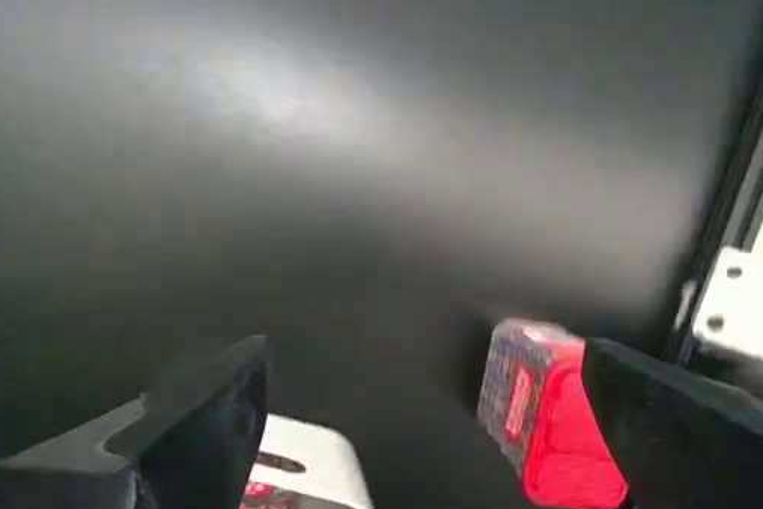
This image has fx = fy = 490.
[request] Compared to the jar seen at (x=541, y=429), does the metal rail seen at (x=747, y=316) lie to the left or the right in this wrist-camera image?
[reply] Right
[request] Toward the jar seen at (x=541, y=429), does the metal rail seen at (x=747, y=316) need to move up or down in the image?
[reply] Down
